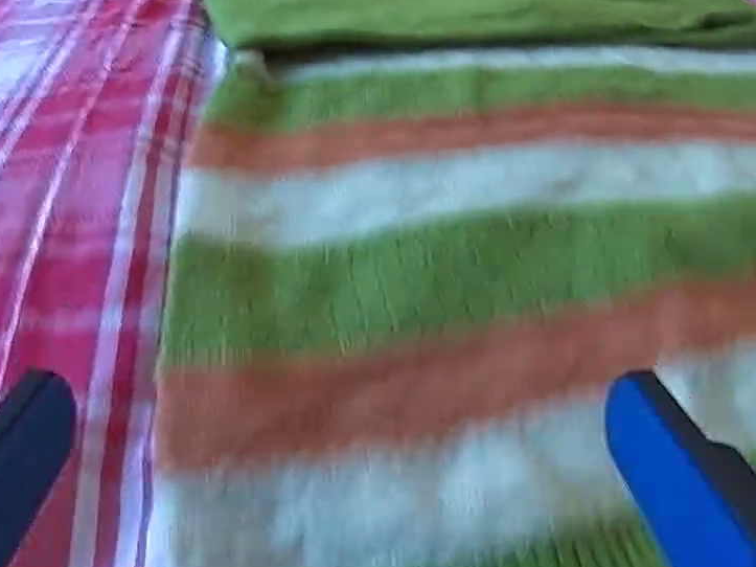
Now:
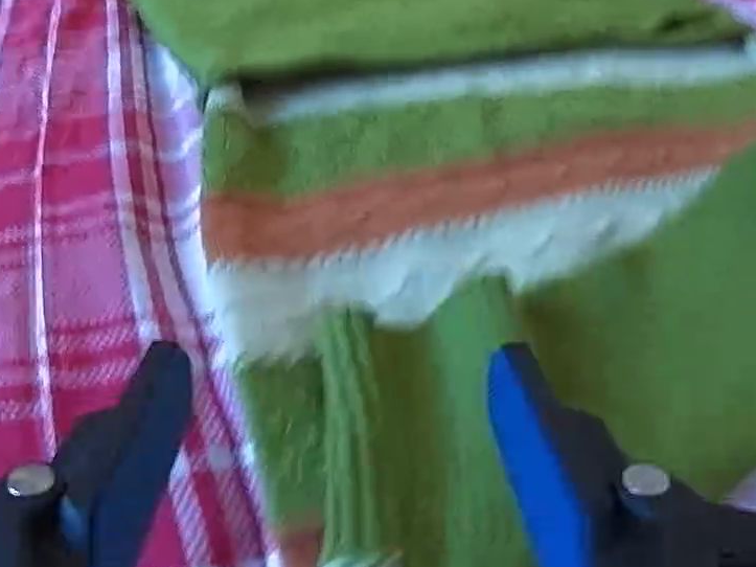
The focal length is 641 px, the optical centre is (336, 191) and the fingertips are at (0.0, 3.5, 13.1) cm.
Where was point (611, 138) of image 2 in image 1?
[612, 109]
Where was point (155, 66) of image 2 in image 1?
[209, 45]
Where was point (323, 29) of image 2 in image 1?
[354, 13]
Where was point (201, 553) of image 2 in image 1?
[107, 396]
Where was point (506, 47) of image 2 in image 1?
[526, 33]
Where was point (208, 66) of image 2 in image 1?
[237, 34]
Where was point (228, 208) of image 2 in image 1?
[217, 138]
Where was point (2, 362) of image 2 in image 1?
[7, 235]
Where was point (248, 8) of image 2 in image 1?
out of view
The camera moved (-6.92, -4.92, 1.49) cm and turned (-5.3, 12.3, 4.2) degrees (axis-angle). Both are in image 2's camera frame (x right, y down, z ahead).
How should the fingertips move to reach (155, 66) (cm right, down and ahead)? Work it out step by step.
In image 1: (209, 45)
Lens distortion: small
Corrected for the turn = (209, 45) rotated by (5.3, -12.3, -4.2) degrees = (37, -16)
Disparity in x = 37 - 155 = -118 px
Pixels from centre = 37 - 336 = -299 px
Depth = (focal length * move right - pixels from centre * move ahead) / disparity = (641 * (-6.92) - (-299) * 1.49) / (-118) = (-4435.72 - (-445.51)) / (-118) = -3990.21 / (-118) = 33.8 cm
Right of the camera: about -10.0 cm
Down from the camera: about -6.9 cm
From the fingertips = (right, down, depth) - fingertips = (-10.0, -6.9, 33.8) - (0.0, 3.5, 13.1) = (-10.0, -10.4, 20.7) cm
Would closing now pinch that exact spot? no
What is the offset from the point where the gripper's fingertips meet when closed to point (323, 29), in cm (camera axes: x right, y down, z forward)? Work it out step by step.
In image 1: (354, 13)
Lens distortion: small
Corrected for the turn = (354, 13) rotated by (5.3, -12.3, -4.2) degrees = (197, -53)
Disparity in x = 197 - 323 = -126 px
Pixels from centre = 197 - 336 = -139 px
Depth = (focal length * move right - pixels from centre * move ahead) / disparity = (641 * (-6.92) - (-139) * 1.49) / (-126) = (-4435.72 - (-207.11)) / (-126) = -4228.61 / (-126) = 33.6 cm
Right of the camera: about -0.7 cm
Down from the camera: about -8.7 cm
From the fingertips = (right, down, depth) - fingertips = (-0.7, -8.7, 33.6) - (0.0, 3.5, 13.1) = (-0.7, -12.2, 20.5) cm
Would closing now pinch that exact spot? no
